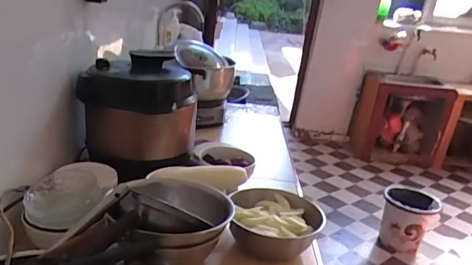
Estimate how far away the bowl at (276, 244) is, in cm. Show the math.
Edge pixels: (230, 222), (326, 222)
Real size ≈ 18.8 cm
Size in the image = 326 - 230 = 96 px
Focal length ≈ 430 px
Distance from the camera = focal length * real size / size in the image = 430 * 18.8 / 96 = 84.2 cm
